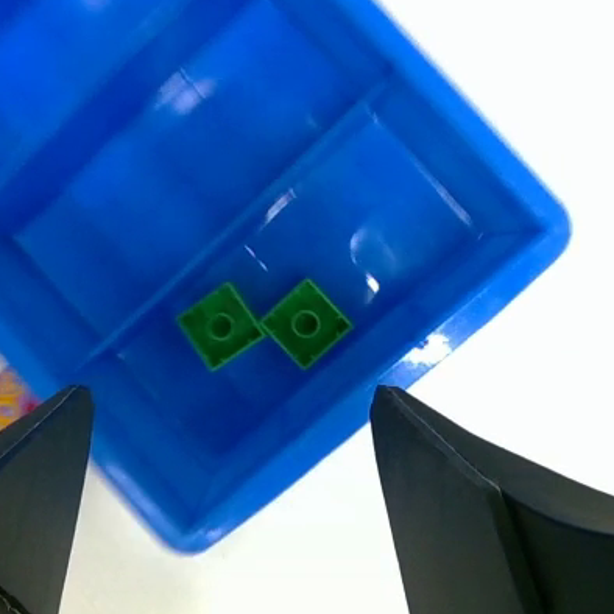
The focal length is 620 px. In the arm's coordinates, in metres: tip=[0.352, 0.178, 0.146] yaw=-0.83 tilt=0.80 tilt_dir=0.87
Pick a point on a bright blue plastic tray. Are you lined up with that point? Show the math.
Bright blue plastic tray: at (103, 125)
Going straight down, the gripper lands at: (274, 336)
Error right in the picture: about -0.082 m
Error up in the picture: about 0.101 m
Picture right, in the arm's axes = (cos(yaw), sin(yaw)) = (cos(-0.83), sin(-0.83)) = (0.675, -0.738)
Picture up, in the arm's axes = (-sin(yaw), cos(yaw)) = (0.738, 0.675)
Move = error right * picture right + error up * picture up = -0.082 * (0.675, -0.738) + 0.101 * (0.738, 0.675) = (0.019, 0.129) m
New position = tip + move = (0.352, 0.178) + (0.019, 0.129) = (0.371, 0.307) m
Length of the move = sqrt(0.019^2 + 0.129^2) = 0.130 m
Lined up (within 0.02 m)? 0.130 >= 0.02, so no
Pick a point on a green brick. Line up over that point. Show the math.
Green brick: at (304, 323)
Going straight down, the gripper lands at: (274, 336)
Error right in the picture: about 0.014 m
Error up in the picture: about 0.006 m
Picture right, in the arm's axes = (cos(yaw), sin(yaw)) = (cos(-0.83), sin(-0.83)) = (0.675, -0.738)
Picture up, in the arm's axes = (-sin(yaw), cos(yaw)) = (0.738, 0.675)
Move = error right * picture right + error up * picture up = 0.014 * (0.675, -0.738) + 0.006 * (0.738, 0.675) = (0.014, -0.006) m
New position = tip + move = (0.352, 0.178) + (0.014, -0.006) = (0.366, 0.172) m
Length of the move = sqrt(0.014^2 + (-0.006)^2) = 0.015 m
Lined up before the move (within 0.02 m)? 0.015 < 0.02, so yes
